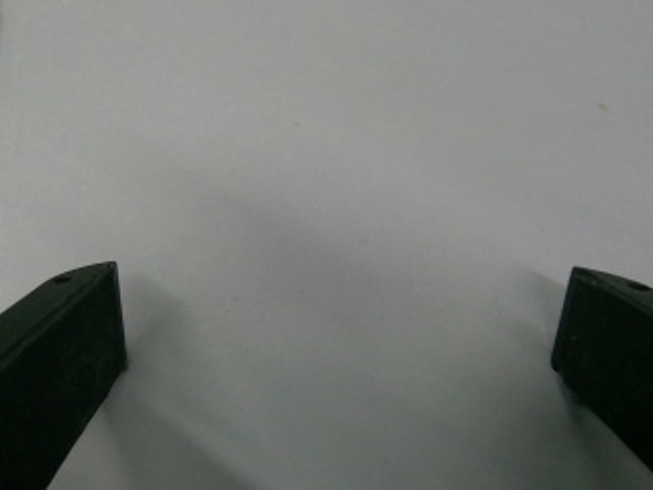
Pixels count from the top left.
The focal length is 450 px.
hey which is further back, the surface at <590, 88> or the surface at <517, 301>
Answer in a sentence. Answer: The surface at <590, 88> is farther.
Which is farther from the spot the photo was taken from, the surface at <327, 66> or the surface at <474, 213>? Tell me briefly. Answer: Looks like the surface at <327, 66>.
